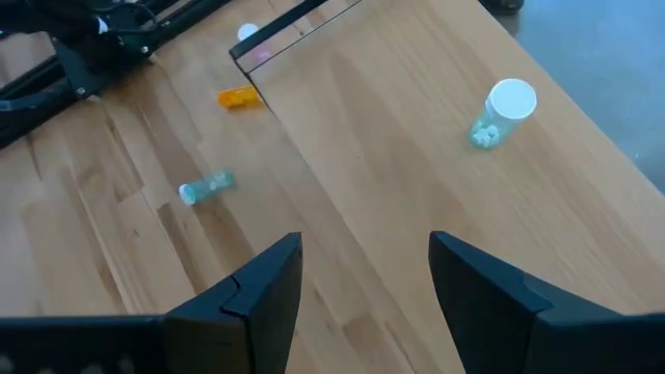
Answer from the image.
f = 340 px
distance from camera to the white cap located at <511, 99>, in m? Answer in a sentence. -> Measured from the camera, the white cap located at <511, 99> is 0.197 metres away.
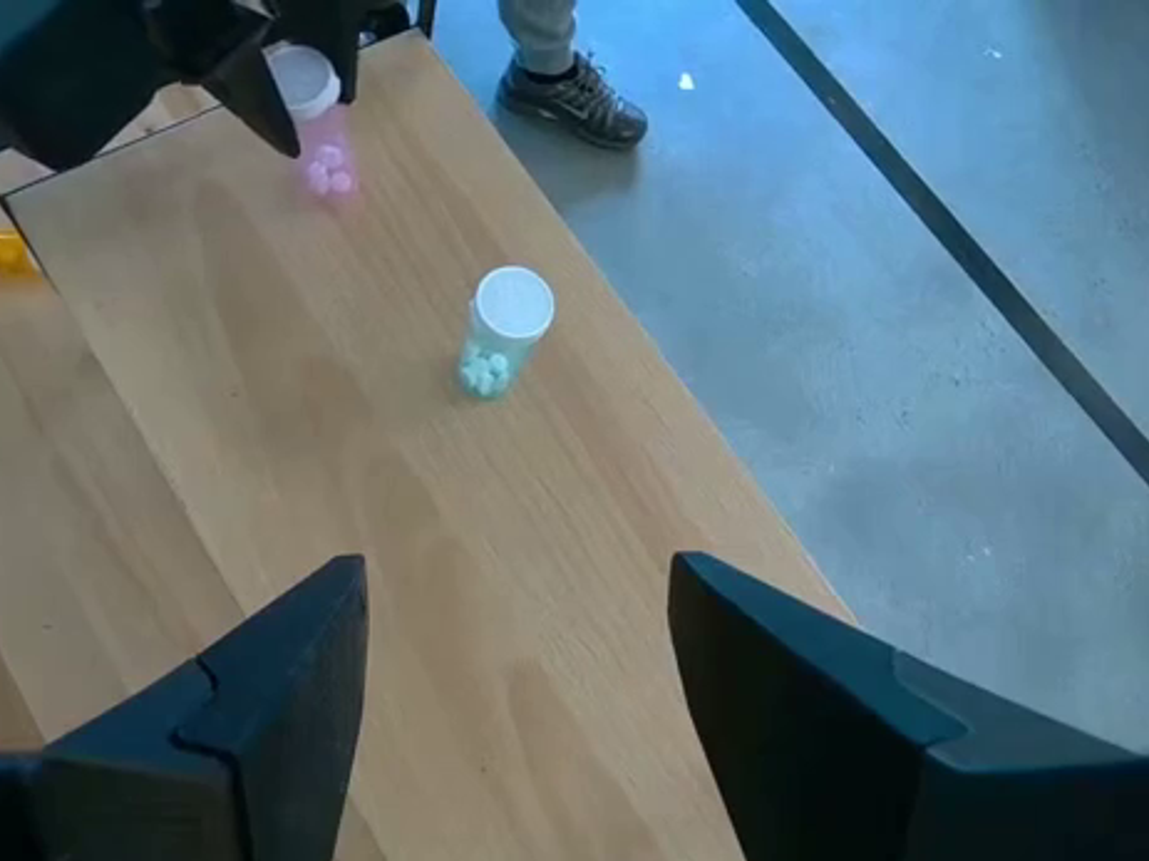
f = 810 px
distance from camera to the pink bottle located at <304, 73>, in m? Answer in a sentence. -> Measured from the camera, the pink bottle located at <304, 73> is 0.308 metres away.
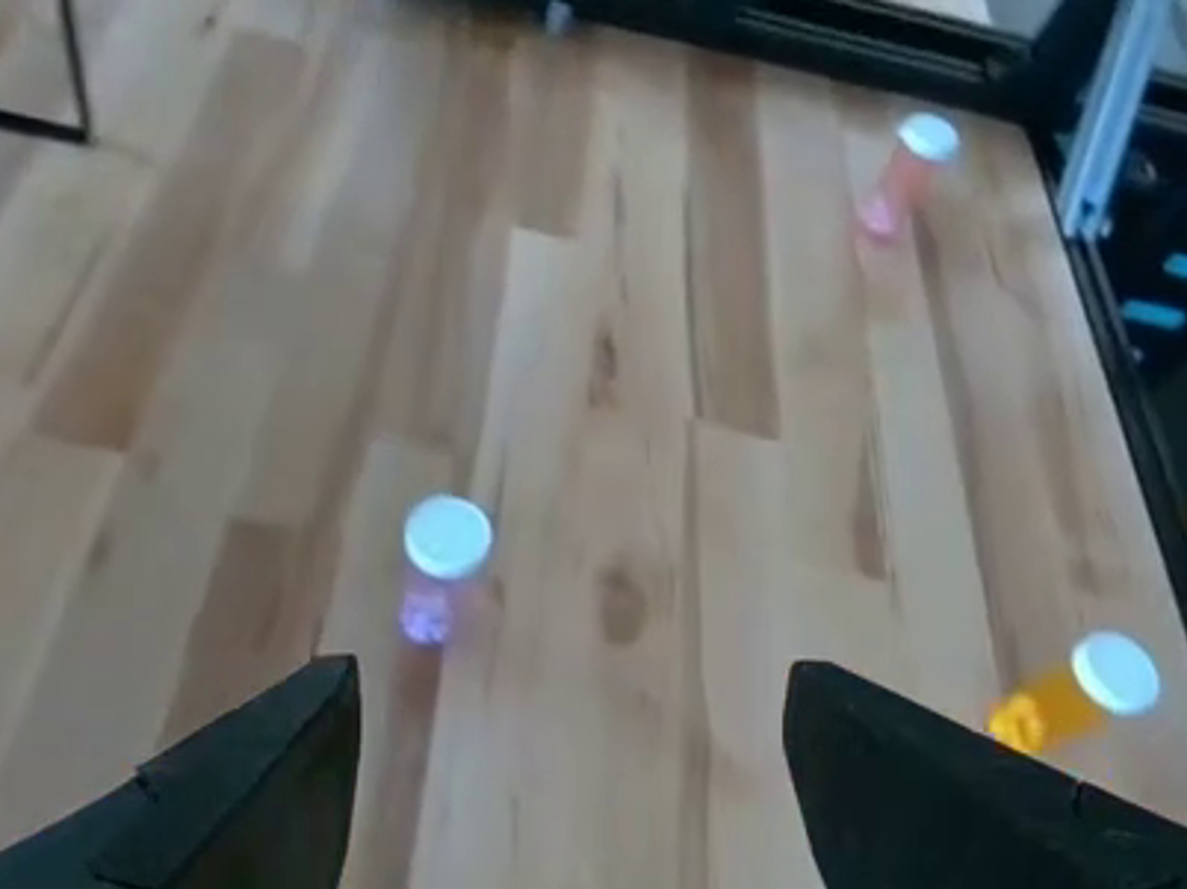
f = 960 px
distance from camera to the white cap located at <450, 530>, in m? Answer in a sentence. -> Measured from the camera, the white cap located at <450, 530> is 0.302 metres away.
